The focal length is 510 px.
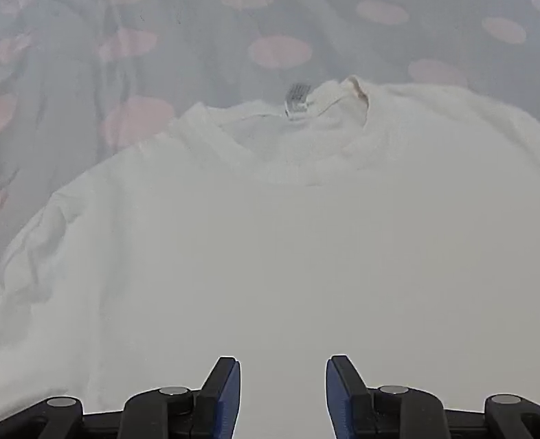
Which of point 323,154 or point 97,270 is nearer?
point 97,270

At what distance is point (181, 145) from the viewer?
1.412ft

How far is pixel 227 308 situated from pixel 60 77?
35.0 cm

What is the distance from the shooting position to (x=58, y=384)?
291mm

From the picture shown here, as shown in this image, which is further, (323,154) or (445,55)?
(445,55)

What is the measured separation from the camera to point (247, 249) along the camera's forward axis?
1.193 ft

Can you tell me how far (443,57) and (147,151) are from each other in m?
0.363

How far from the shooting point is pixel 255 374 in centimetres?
30.3

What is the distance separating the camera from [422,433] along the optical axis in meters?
0.081

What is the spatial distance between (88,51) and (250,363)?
42.6cm

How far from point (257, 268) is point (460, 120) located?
262 mm

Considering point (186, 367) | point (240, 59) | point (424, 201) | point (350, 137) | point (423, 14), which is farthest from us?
point (423, 14)

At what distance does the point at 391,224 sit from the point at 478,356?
0.121 m

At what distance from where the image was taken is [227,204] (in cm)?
39.1

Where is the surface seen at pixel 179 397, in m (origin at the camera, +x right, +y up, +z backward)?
(-0.019, -0.036, -0.100)

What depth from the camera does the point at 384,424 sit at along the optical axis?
95 mm

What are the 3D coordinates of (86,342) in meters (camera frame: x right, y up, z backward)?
(-0.119, -0.078, -0.310)

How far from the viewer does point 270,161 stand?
1.393 ft

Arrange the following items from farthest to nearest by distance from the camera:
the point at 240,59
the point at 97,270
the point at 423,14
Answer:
1. the point at 423,14
2. the point at 240,59
3. the point at 97,270

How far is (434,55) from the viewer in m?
0.563

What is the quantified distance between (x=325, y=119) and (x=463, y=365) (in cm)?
25.4

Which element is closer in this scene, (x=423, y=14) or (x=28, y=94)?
(x=28, y=94)

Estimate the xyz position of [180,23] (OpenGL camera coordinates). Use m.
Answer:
(-0.111, 0.242, -0.592)
